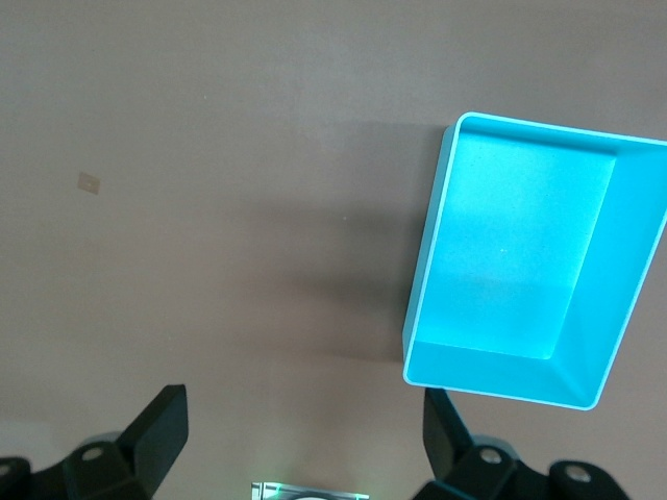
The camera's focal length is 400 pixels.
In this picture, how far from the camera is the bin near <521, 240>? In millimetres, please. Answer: Roughly 539 millimetres.
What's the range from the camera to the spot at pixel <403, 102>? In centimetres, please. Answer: Roughly 50.1 centimetres.
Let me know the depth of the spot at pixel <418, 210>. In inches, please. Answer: Roughly 21.1 inches.
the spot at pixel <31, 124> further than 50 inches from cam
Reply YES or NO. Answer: NO.
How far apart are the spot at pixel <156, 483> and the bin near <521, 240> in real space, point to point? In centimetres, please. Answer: Roughly 52.1 centimetres.
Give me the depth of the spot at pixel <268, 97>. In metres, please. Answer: Roughly 0.507 metres.
